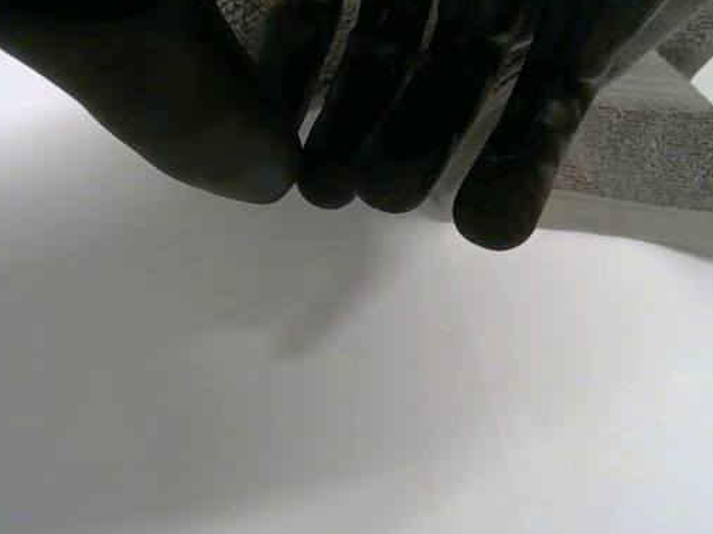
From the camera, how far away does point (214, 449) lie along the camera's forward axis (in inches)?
6.64

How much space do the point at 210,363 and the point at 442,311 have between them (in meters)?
0.09

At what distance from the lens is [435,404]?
0.21 m

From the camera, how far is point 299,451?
18.1 cm

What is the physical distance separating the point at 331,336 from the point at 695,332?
21.8 cm

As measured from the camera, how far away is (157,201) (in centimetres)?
17.0

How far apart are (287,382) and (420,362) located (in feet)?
0.18

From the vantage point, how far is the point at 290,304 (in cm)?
18.6

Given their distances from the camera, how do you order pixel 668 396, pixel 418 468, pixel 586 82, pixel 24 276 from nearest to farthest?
pixel 586 82, pixel 24 276, pixel 418 468, pixel 668 396

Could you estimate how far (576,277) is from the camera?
265 mm

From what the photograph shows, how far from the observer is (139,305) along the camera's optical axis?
0.535 ft

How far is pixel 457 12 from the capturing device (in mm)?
114

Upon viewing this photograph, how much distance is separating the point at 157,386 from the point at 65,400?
0.03 metres

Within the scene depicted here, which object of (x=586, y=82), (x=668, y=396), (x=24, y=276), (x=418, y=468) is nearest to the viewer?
(x=586, y=82)

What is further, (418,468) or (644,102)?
(644,102)

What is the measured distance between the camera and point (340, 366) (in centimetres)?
19.2

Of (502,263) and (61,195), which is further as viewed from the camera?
(502,263)

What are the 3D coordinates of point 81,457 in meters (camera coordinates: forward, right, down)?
(0.154, -0.078, 0.054)

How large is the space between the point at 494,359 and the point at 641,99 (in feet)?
0.55

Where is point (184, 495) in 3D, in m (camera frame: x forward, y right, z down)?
(0.164, -0.051, 0.068)

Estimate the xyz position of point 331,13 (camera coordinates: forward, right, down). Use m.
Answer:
(0.134, -0.006, -0.062)

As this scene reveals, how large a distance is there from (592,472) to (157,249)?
0.660 ft

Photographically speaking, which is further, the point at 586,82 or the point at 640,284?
the point at 640,284
